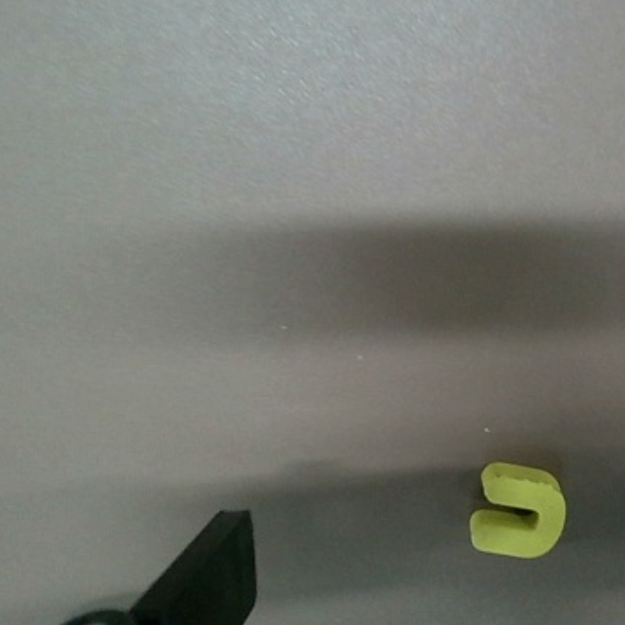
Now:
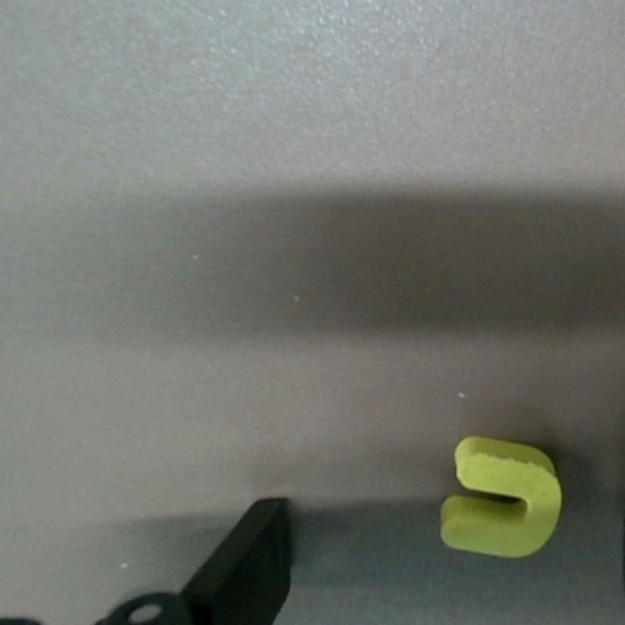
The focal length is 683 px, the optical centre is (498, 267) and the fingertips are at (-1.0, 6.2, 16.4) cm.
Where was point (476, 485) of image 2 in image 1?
[499, 501]
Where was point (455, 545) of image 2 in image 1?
[482, 548]
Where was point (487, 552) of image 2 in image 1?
[507, 553]
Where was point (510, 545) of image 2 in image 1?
[525, 547]
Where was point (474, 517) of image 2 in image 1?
[497, 525]
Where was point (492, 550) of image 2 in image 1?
[511, 552]
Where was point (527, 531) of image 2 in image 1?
[539, 536]
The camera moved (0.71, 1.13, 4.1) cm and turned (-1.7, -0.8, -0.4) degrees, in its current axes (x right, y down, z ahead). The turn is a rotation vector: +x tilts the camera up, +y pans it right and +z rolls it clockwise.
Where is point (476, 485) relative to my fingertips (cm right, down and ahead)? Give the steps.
In image 1: (499, 501)
Lens distortion: small
Without the rotation = (499, 501) rotated by (1.7, 0.8, 0.4) degrees = (507, 479)
Parallax in x = 507 - 476 = 31 px
Pixels from centre = 507 - 498 = 9 px
Depth = (focal length * move right - pixels from centre * move ahead) / parallax = (683 * 0.71 - 9 * 4.1) / 31 = (484.93 - 36.9) / 31 = 448.03 / 31 = 14.5 cm
Right of the camera = (x - centre x) * depth / focal length = (476 - 498) * 14.5 / 683 = -0.5 cm
Down from the camera = (y - centre y) * depth / focal length = (485 - 267) * 14.5 / 683 = 4.6 cm
Offset = (right, down, depth) - fingertips = (-0.5, 4.6, 14.5) - (-1.0, 6.2, 16.4) = (0.5, -1.6, -1.9) cm
Is that point where the fingertips would close? maybe
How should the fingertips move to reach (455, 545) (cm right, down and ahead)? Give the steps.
In image 1: (482, 548)
Lens distortion: small
Without the rotation = (482, 548) rotated by (1.7, 0.8, 0.4) degrees = (490, 524)
Parallax in x = 490 - 455 = 35 px
Pixels from centre = 490 - 498 = -8 px
Depth = (focal length * move right - pixels from centre * move ahead) / parallax = (683 * 0.71 - (-8) * 4.1) / 35 = (484.93 - (-32.8)) / 35 = 517.73 / 35 = 14.8 cm
Right of the camera = (x - centre x) * depth / focal length = (455 - 498) * 14.8 / 683 = -0.9 cm
Down from the camera = (y - centre y) * depth / focal length = (545 - 267) * 14.8 / 683 = 6.0 cm
Offset = (right, down, depth) - fingertips = (-0.9, 6.0, 14.8) - (-1.0, 6.2, 16.4) = (0.1, -0.2, -1.6) cm
Is that point where the fingertips would close? yes
